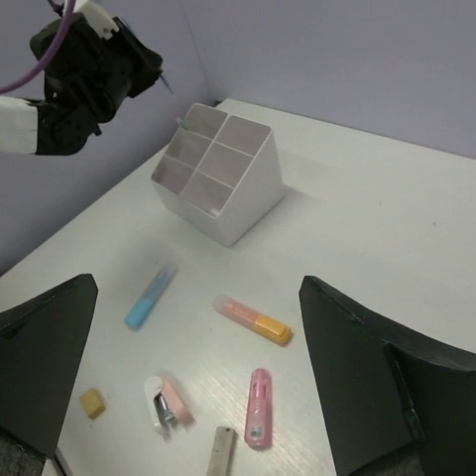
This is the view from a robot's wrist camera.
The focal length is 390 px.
The approach depth from the fingertips to the pink highlighter at pixel (x=258, y=431) is about 2.5 cm.
To center on the pink highlighter at pixel (x=258, y=431), the arm must translate right.
